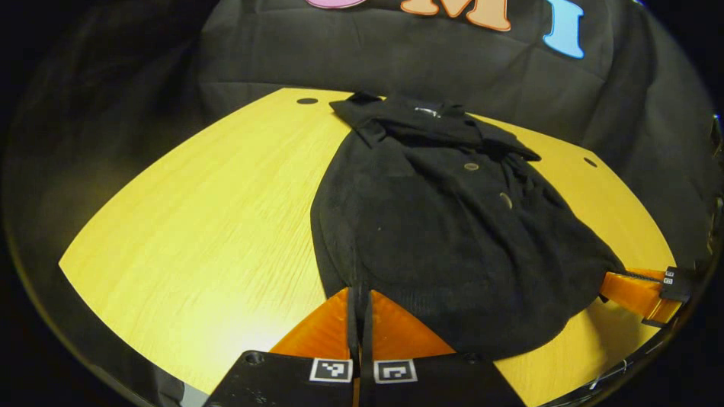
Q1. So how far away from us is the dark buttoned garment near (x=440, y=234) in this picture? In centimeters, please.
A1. It's 21.1 cm away.

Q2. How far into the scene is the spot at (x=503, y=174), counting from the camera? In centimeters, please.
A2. Estimated at 30.0 cm.

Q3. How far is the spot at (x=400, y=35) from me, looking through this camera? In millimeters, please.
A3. The spot at (x=400, y=35) sits about 527 mm away.

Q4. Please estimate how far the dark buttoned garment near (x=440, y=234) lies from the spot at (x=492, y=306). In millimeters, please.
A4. The distance is about 89 mm.

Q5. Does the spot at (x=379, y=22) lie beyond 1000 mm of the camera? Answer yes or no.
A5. No.

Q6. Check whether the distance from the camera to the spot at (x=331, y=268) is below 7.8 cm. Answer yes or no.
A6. No.

